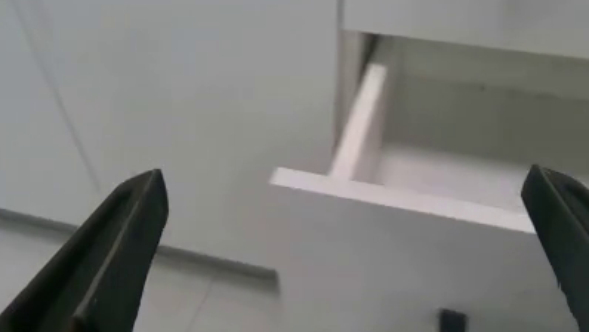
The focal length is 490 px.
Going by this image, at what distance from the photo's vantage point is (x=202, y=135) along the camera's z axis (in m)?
0.67

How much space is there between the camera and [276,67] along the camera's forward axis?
56.3 centimetres

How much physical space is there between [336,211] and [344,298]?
0.11 metres

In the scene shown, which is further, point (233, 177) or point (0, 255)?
point (0, 255)

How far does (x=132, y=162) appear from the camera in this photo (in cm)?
75.5

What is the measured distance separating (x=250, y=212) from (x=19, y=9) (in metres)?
0.40

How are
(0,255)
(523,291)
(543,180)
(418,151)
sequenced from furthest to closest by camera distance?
(0,255) → (418,151) → (523,291) → (543,180)

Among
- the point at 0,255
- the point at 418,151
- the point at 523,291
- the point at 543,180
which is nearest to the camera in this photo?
the point at 543,180

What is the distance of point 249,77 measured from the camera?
0.58m

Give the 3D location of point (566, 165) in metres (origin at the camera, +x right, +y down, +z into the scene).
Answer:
(0.330, -0.001, 0.577)

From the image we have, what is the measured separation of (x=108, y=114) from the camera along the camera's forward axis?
0.69 m

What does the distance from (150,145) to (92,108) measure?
9.1cm

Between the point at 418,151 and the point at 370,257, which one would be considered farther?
the point at 418,151

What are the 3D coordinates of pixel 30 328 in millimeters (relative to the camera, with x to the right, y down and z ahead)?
(-45, 27, 80)

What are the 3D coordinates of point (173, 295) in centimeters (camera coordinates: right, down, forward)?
(-23.7, 25.4, 93.7)

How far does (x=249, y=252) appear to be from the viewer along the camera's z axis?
2.745 ft

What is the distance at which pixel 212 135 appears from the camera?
0.67m

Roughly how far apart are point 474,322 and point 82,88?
572 mm

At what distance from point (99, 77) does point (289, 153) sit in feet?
0.87

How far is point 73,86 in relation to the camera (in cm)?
67.5

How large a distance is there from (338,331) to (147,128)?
0.41 m

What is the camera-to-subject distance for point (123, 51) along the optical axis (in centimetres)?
60.8

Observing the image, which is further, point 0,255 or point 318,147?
point 0,255
